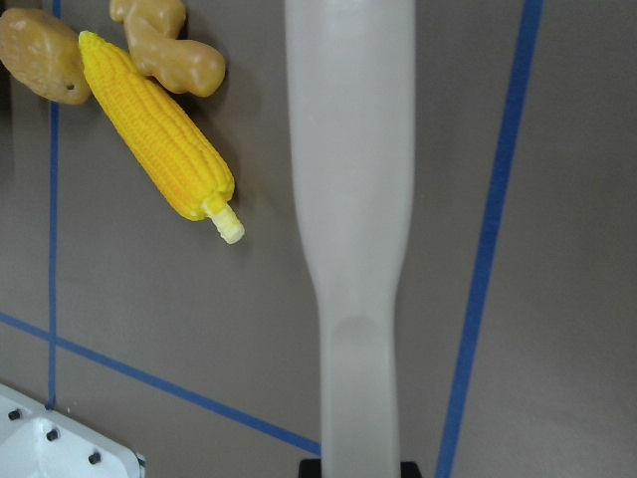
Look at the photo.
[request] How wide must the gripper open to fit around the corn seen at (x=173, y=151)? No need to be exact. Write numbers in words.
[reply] Forty-seven millimetres
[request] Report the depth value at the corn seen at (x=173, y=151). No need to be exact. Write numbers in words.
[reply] Three hundred nineteen millimetres
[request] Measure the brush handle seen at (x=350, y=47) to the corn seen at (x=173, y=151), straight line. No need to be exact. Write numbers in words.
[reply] Two hundred thirty-four millimetres
